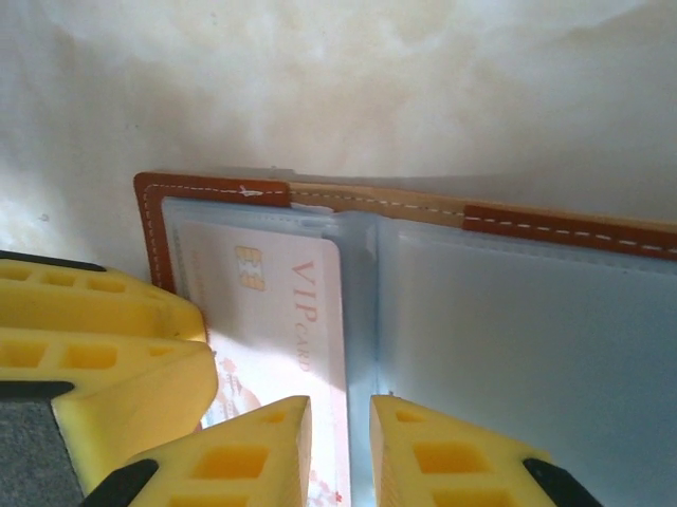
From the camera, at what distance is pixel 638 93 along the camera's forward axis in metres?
0.067

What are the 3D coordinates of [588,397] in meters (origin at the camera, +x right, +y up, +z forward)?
(0.052, -0.029, 0.085)

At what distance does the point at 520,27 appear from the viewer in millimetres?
71

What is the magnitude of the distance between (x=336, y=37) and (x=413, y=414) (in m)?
0.078

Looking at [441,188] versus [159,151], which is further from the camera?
[159,151]

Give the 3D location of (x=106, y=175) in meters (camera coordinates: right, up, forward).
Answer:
(-0.079, 0.028, 0.140)

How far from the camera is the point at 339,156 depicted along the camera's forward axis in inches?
3.78

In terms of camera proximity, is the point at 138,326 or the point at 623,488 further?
the point at 138,326

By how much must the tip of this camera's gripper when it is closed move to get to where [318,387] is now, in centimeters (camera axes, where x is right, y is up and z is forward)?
(-0.6, 0.2, 1.3)

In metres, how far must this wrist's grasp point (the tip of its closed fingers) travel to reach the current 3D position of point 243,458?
0.028

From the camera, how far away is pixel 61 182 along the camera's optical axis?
6.05 inches

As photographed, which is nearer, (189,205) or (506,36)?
(506,36)

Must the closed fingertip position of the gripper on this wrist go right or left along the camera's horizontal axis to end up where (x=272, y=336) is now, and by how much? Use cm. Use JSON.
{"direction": "left", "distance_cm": 1.8}

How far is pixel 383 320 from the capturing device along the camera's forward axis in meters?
0.099

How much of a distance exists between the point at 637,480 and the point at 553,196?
6.2 cm

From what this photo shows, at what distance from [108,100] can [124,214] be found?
3.7 centimetres

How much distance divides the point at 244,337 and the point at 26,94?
120 millimetres

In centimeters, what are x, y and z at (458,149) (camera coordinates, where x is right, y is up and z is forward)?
(2.4, 2.2, 8.3)

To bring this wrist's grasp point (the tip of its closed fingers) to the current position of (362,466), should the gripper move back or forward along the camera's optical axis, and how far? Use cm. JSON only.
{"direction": "forward", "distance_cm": 1.9}

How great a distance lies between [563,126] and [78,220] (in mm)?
162

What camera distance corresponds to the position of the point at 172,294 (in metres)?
0.127

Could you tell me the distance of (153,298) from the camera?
0.393ft

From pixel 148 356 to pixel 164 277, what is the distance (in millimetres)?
46

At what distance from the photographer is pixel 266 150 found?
105 millimetres

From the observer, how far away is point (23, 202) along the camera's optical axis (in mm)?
172
